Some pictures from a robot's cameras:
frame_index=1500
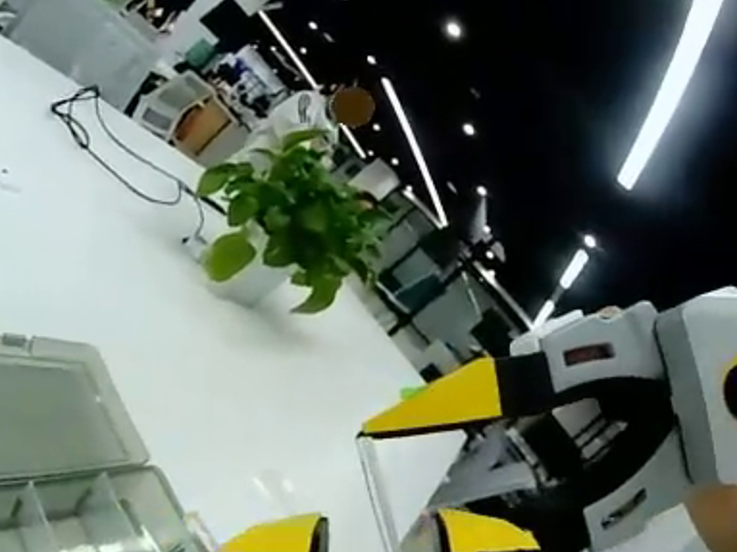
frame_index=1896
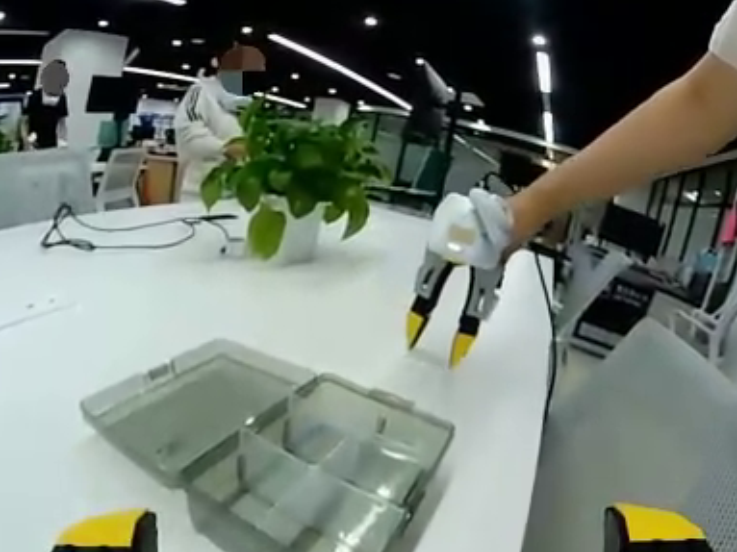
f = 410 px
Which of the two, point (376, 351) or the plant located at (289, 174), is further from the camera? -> The plant located at (289, 174).
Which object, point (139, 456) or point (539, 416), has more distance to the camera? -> Point (539, 416).
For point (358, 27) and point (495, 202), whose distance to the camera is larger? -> Point (358, 27).
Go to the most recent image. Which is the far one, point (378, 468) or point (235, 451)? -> Point (378, 468).
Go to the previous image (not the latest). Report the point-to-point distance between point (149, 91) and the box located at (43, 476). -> 2.77 m.
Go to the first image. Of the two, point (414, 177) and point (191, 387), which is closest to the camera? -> Point (191, 387).
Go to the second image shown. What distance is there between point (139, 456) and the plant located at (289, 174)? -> 0.55 m.
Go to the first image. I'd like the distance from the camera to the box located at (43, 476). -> 0.15 m.
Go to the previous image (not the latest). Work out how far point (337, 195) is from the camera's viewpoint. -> 0.66 m.
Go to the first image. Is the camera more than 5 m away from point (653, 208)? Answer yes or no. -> No.
